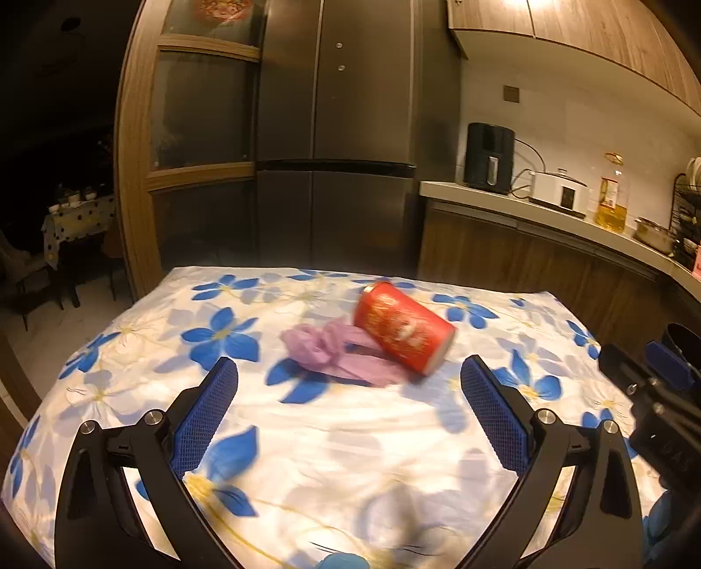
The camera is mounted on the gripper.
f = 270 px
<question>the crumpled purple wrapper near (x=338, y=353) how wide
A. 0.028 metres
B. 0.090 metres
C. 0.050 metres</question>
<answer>C</answer>
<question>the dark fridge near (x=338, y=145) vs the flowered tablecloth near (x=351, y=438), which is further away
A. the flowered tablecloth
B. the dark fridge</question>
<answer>B</answer>
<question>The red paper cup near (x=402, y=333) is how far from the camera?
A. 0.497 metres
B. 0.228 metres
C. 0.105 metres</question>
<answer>B</answer>
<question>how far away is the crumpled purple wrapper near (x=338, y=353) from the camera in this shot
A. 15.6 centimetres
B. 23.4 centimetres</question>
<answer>B</answer>
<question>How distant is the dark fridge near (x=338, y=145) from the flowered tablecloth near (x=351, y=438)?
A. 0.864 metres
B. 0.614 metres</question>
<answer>A</answer>
